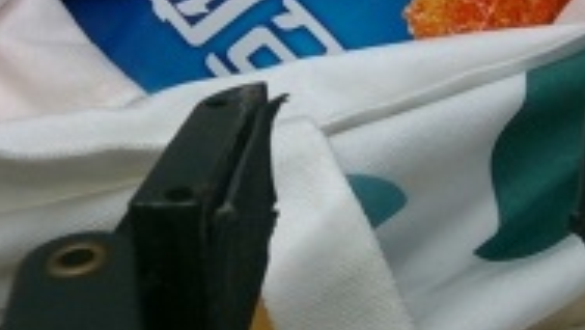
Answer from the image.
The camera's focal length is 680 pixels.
Input: What depth does the camera see the strap at (340, 300) at?
Output: 126 millimetres
Input: What depth does the camera see the spot at (564, 238) at?
Output: 195 millimetres
Input: What depth does the camera see the spot at (477, 60) at?
Output: 191 millimetres
Input: What depth does the camera see the spot at (45, 216) at?
Output: 147 millimetres
